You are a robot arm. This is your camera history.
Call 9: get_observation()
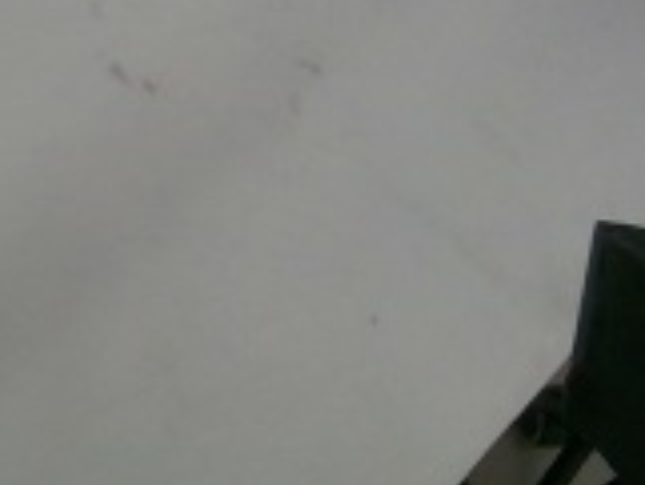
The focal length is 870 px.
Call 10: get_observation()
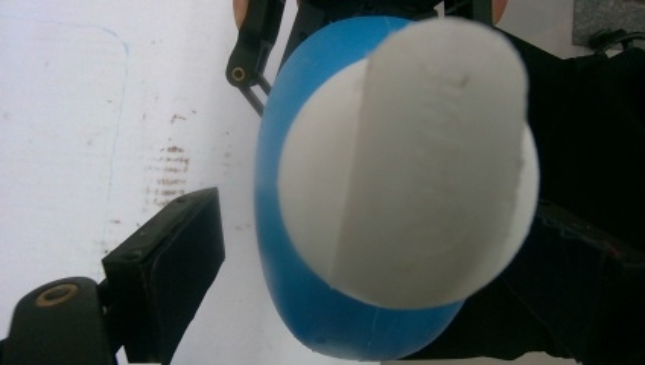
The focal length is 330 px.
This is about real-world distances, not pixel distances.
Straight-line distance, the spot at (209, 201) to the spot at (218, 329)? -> Just about 28.2 centimeters.
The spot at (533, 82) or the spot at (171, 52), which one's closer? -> The spot at (171, 52), I think.
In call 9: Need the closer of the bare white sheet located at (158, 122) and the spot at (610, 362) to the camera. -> That's the spot at (610, 362).
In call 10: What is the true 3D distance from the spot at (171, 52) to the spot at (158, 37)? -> Somewhere around 2.1 centimeters.
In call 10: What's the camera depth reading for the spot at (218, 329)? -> Approximately 33.8 centimeters.
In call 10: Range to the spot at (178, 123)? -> The spot at (178, 123) sits about 34.4 centimeters away.
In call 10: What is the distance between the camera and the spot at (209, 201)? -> Estimated at 10.7 centimeters.
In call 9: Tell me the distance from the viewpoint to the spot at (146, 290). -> About 25.5 centimeters from the camera.
